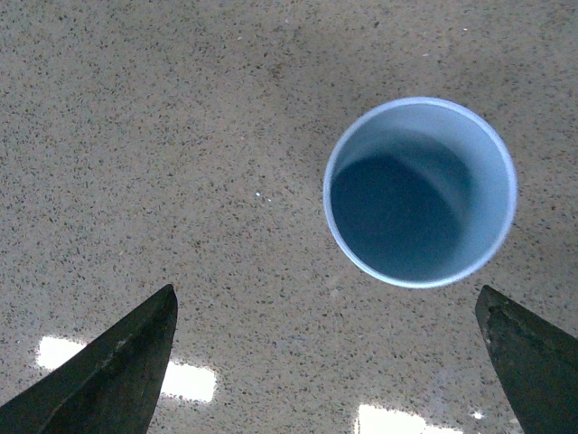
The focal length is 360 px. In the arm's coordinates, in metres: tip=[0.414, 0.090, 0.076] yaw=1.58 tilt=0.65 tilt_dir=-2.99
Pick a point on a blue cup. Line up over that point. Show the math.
Blue cup: at (420, 190)
Where the gripper would land: (319, 280)
Offset right in the image ≈ 0.067 m
Offset up in the image ≈ 0.061 m
Image right, in the arm's axes = (cos(yaw), sin(yaw)) = (cos(1.58), sin(1.58)) = (-0.009, 1.000)
Image up, in the arm's axes = (-sin(yaw), cos(yaw)) = (-1.000, -0.009)
Move = offset right · image right + offset up · image up = 0.067 · (-0.009, 1.000) + 0.061 · (-1.000, -0.009) = (-0.062, 0.066) m
Target = tip + move = (0.414, 0.090) + (-0.062, 0.066) = (0.352, 0.156) m
Distance to move = √((-0.062)² + 0.066²) = 0.091 m
Lined up already (within 0.02 m)? 0.091 ≥ 0.02, so no
